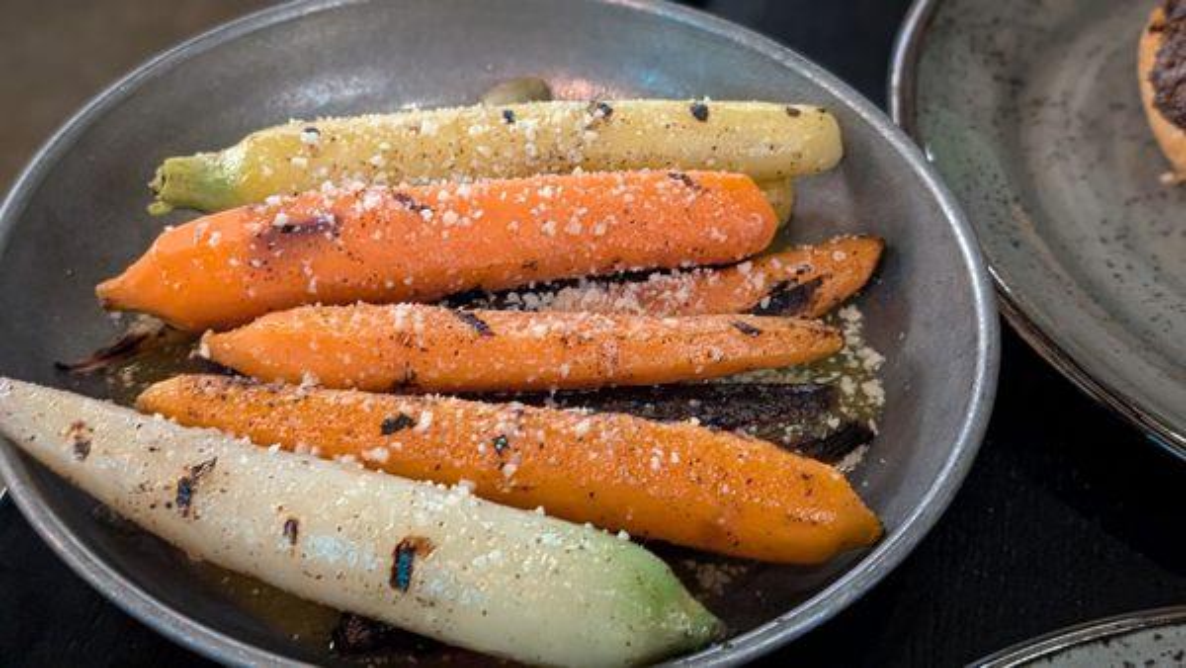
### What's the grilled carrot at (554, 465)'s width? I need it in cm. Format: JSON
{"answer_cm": 2.1}

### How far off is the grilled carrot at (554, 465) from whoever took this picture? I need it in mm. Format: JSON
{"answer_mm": 362}

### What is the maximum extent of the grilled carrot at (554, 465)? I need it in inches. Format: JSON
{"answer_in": 5.9}

